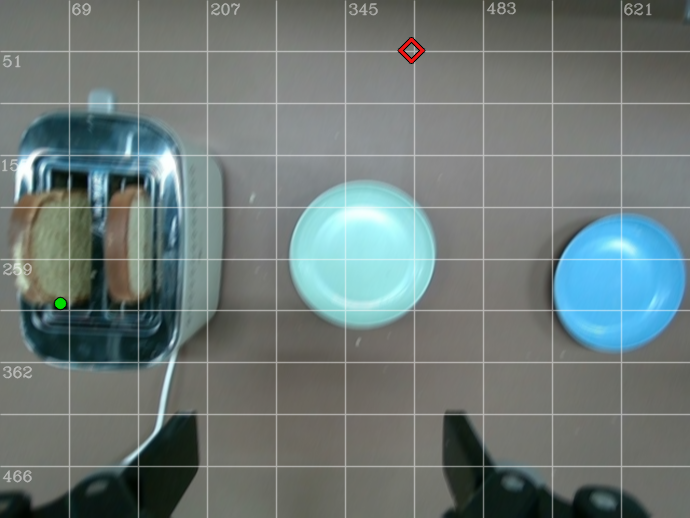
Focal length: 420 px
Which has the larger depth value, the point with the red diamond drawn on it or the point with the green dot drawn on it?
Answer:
The point with the red diamond drawn on it
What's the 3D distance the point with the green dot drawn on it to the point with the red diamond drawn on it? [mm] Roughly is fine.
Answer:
Approximately 517mm
